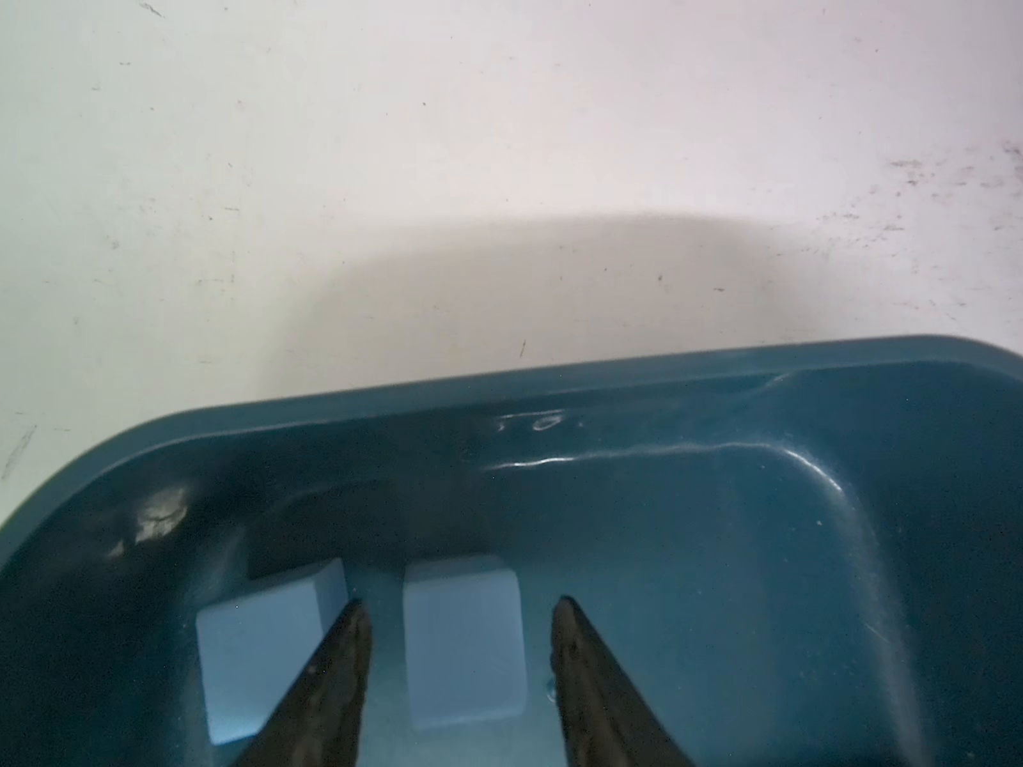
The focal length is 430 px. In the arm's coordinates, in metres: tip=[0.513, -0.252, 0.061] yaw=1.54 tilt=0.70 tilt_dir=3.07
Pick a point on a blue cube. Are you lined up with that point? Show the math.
Blue cube: pixel (465, 651)
Spot straight below the gripper: (461, 602)
Offset right in the picture ≈ 0.000 m
Offset up in the picture ≈ -0.011 m
Picture right, in the arm's axes = (cos(yaw), sin(yaw)) = (cos(1.54), sin(1.54)) = (0.031, 1.000)
Picture up, in the arm's axes = (-sin(yaw), cos(yaw)) = (-1.000, 0.031)
Move = offset right × picture right + offset up × picture up = 0.000 × (0.031, 1.000) + (-0.011) × (-1.000, 0.031) = (0.011, 0.000) m
New position = tip + move = (0.513, -0.252) + (0.011, 0.000) = (0.524, -0.252) m
Distance to move = √(0.011² + 0.000²) = 0.011 m
Lined up (within 0.02 m)? 0.011 < 0.02, so yes
